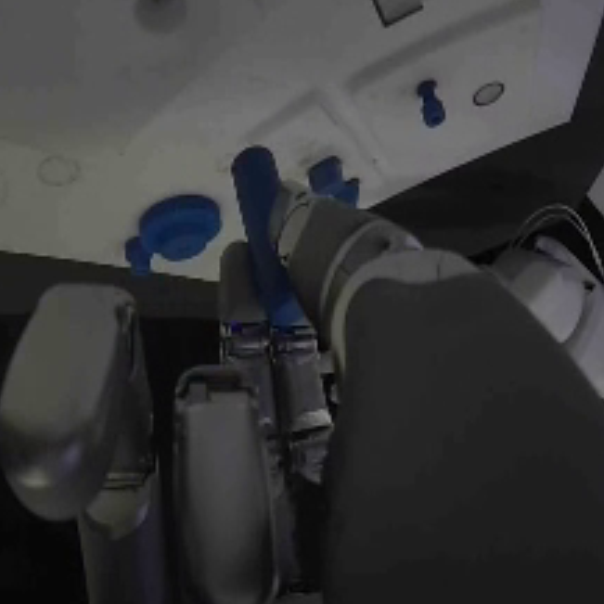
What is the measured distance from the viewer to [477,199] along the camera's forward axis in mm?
409

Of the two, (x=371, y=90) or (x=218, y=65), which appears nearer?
(x=218, y=65)

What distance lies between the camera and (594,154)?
34.9cm

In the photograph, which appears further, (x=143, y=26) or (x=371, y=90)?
(x=371, y=90)

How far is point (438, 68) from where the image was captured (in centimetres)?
19.0

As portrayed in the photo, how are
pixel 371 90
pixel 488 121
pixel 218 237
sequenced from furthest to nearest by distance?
pixel 218 237 → pixel 488 121 → pixel 371 90

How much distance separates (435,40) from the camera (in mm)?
175

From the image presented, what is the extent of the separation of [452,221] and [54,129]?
1.449ft

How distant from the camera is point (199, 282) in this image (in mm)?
424

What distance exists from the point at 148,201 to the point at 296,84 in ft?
0.384

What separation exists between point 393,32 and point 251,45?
71 millimetres

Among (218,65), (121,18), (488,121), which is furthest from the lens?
(488,121)

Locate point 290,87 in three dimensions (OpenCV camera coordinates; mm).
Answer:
(-8, -92, 194)

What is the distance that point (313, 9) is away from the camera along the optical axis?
0.152 meters

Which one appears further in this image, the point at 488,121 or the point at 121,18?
the point at 488,121

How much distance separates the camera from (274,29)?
6.18 inches

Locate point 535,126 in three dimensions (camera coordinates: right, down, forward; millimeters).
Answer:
(195, -128, 273)

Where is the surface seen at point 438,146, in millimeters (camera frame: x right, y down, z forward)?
(104, -101, 276)

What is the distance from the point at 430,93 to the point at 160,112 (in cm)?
14.7

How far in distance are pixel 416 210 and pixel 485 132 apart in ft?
0.443

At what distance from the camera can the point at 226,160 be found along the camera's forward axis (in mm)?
235

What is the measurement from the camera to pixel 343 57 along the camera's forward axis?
0.596ft

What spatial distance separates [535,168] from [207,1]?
37.9cm
